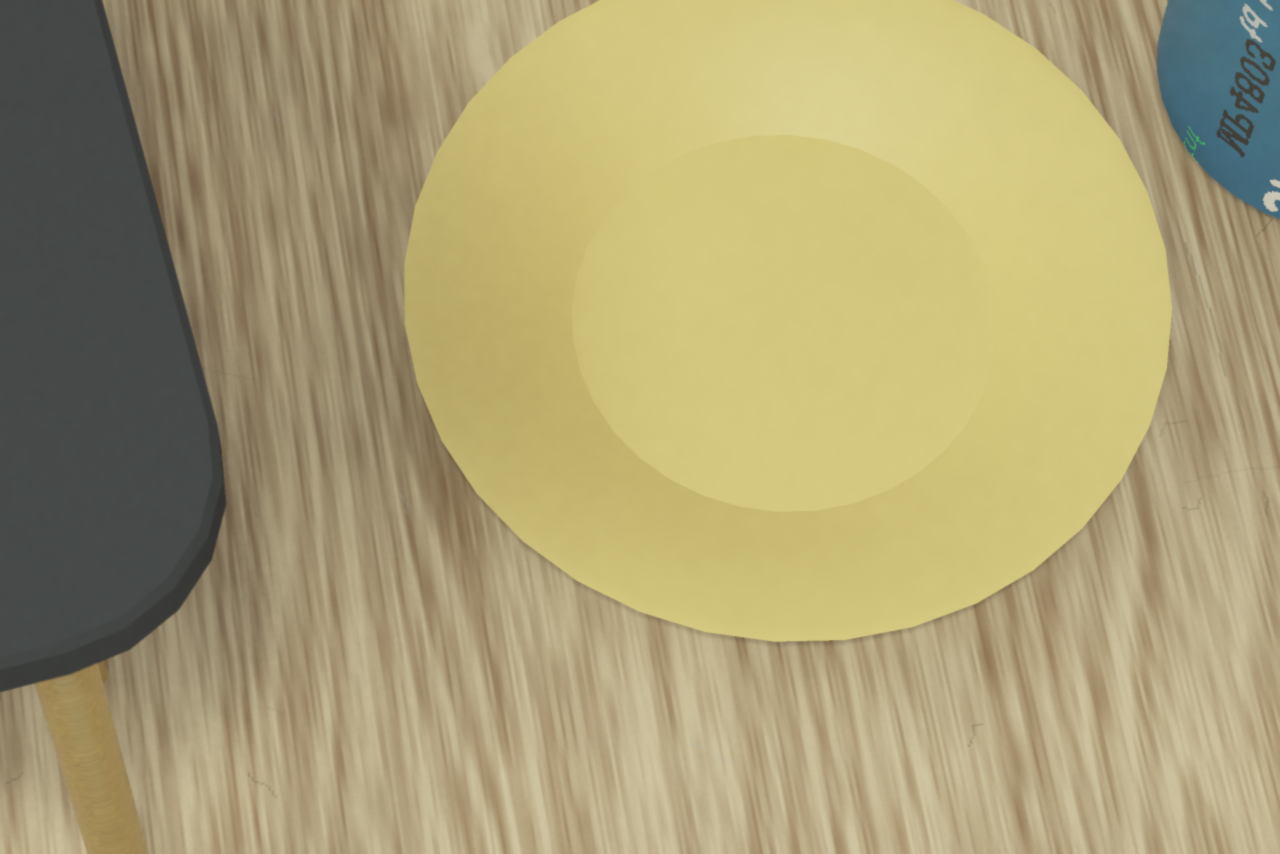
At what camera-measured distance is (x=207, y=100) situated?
80.5 cm

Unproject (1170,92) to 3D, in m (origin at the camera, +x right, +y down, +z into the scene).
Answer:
(0.111, -0.070, 0.797)

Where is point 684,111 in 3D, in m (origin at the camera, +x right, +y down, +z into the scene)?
(0.009, -0.066, 0.798)

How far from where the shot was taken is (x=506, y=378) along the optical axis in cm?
76.5

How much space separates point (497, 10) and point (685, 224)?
6.7 cm

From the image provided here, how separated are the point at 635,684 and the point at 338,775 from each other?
61mm

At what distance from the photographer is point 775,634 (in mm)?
735

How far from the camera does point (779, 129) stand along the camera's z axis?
2.626 ft

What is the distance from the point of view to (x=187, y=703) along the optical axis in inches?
29.35

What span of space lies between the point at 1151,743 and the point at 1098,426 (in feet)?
0.211

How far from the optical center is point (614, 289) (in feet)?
2.570

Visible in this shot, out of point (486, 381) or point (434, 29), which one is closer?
point (486, 381)

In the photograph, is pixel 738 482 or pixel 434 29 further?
pixel 434 29

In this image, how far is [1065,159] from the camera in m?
0.787

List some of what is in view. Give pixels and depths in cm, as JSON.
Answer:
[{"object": "plate", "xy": [787, 308], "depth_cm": 78.2}]

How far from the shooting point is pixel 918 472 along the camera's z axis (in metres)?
0.767

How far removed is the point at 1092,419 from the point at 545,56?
0.450 ft
